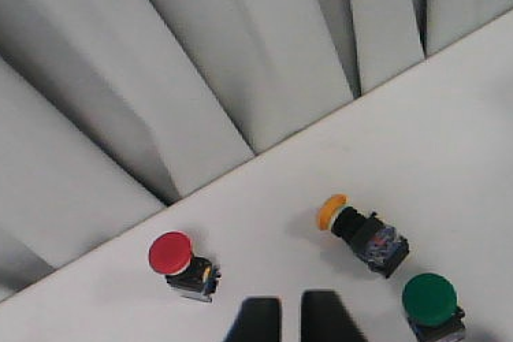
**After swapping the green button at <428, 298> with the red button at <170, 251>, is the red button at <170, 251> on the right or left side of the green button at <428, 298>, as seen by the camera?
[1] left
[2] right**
[2]

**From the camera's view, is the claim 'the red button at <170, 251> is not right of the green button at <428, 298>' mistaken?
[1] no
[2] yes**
[1]

